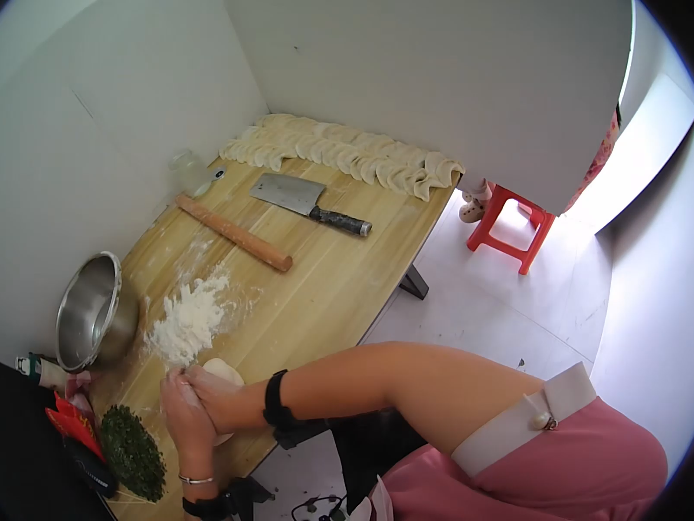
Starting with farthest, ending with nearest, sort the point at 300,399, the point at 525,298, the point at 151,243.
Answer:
the point at 525,298 → the point at 151,243 → the point at 300,399

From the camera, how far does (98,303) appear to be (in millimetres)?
435

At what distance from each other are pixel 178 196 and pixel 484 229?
1.136m

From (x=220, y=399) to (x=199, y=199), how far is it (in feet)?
1.568

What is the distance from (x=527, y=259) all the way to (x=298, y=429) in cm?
112.7

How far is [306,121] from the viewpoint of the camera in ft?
2.030

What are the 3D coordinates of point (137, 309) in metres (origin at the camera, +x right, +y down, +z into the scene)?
(-0.445, 0.106, 0.437)

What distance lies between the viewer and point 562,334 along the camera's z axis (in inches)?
35.28

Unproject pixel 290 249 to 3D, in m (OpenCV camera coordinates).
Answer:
(-0.100, -0.020, 0.465)

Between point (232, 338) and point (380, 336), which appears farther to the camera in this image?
point (380, 336)

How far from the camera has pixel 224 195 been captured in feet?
1.852

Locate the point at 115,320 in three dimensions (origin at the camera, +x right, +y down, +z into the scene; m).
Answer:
(-0.466, 0.124, 0.382)

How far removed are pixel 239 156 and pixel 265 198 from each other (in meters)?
0.190

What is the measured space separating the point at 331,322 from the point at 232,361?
17.5 centimetres

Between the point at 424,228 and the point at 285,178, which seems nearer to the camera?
the point at 424,228

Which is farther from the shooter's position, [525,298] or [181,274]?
[525,298]

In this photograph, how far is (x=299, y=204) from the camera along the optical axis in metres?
0.504

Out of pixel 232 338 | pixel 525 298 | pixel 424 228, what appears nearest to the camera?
pixel 232 338

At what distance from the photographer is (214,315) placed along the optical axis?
0.421 meters

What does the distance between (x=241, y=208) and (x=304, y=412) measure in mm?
434

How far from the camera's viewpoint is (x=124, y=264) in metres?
0.514

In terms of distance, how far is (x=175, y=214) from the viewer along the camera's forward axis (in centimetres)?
56.9

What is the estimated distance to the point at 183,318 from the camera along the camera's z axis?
405 millimetres
